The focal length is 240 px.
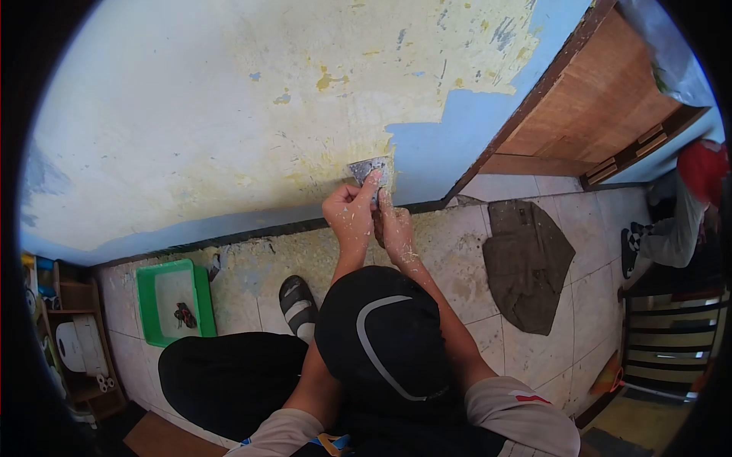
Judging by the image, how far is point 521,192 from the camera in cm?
79.3

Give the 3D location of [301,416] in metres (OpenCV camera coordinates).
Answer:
(-0.102, 0.245, 0.223)

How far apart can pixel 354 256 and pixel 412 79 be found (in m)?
0.26

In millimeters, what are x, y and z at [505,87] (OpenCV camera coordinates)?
(155, -176, 217)

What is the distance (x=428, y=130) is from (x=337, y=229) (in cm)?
20.7

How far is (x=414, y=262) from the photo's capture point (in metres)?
0.40

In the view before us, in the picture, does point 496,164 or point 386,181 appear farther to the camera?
point 496,164

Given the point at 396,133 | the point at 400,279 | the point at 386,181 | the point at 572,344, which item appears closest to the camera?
the point at 400,279

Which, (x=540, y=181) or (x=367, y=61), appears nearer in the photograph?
(x=367, y=61)

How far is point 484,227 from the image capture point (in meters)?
0.76

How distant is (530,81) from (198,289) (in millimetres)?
930

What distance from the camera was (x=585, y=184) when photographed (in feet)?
2.77

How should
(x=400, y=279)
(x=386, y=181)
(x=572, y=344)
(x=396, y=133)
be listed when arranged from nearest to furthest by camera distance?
(x=400, y=279) < (x=396, y=133) < (x=386, y=181) < (x=572, y=344)

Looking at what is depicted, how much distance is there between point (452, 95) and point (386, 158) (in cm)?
15.5

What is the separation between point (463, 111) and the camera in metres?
0.27

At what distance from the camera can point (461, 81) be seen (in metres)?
0.21

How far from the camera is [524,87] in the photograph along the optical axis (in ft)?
0.71

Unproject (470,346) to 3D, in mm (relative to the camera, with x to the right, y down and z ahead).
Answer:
(168, 214, 368)

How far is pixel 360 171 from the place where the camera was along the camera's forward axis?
372 mm

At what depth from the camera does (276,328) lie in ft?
2.16

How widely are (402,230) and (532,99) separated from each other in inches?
11.83

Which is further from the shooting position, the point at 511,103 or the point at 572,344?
the point at 572,344

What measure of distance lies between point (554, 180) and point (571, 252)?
32.9 cm
